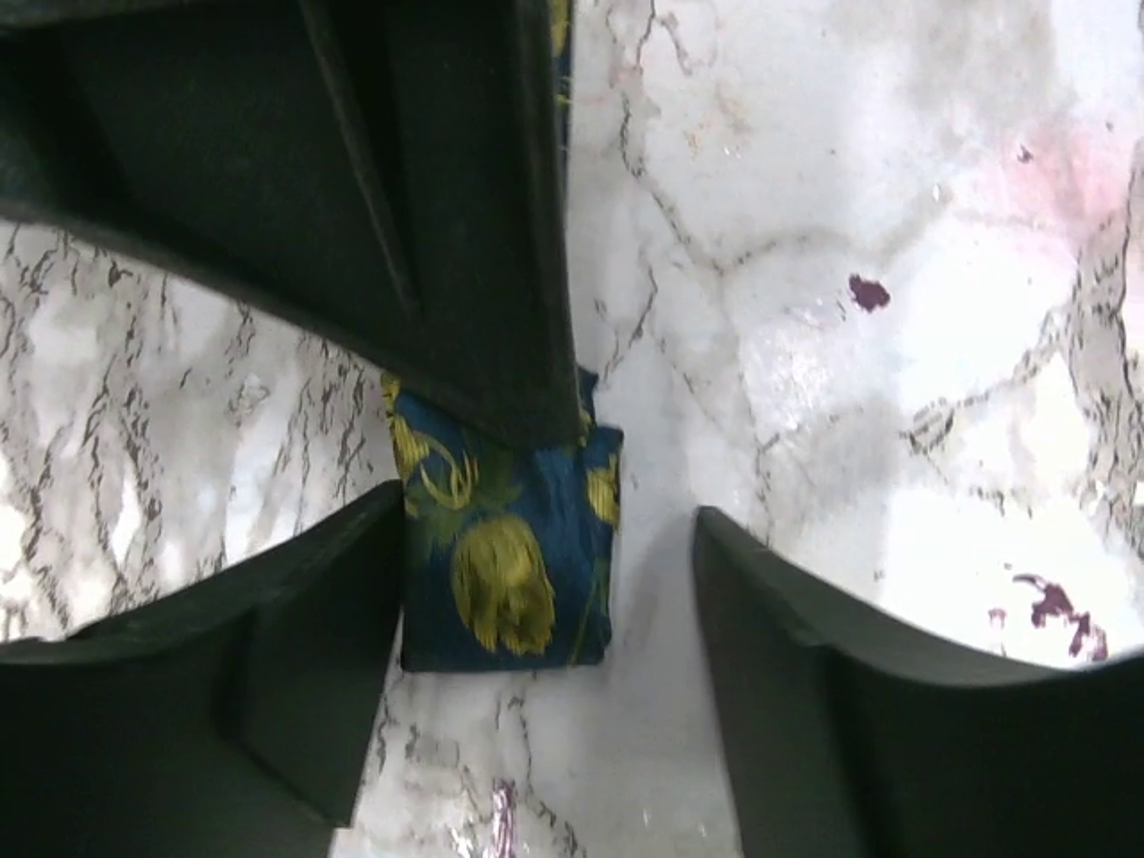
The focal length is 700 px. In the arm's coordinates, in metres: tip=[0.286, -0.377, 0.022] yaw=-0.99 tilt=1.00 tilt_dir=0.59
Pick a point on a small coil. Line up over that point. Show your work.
Small coil: pixel (506, 546)
Where the gripper would land: (546, 525)
Offset right in the picture ≈ -0.006 m
Offset up in the picture ≈ -0.003 m
Picture right, in the arm's axes = (cos(yaw), sin(yaw)) = (cos(-0.99), sin(-0.99)) = (0.549, -0.836)
Picture up, in the arm's axes = (-sin(yaw), cos(yaw)) = (0.836, 0.549)
Move = offset right × picture right + offset up × picture up = -0.006 × (0.549, -0.836) + (-0.003) × (0.836, 0.549) = (-0.006, 0.003) m
Goal = tip + move = (0.286, -0.377) + (-0.006, 0.003) = (0.280, -0.374) m
Distance to move = √((-0.006)² + 0.003²) = 0.007 m
Lined up before the move (within 0.02 m)? 0.007 < 0.02, so yes
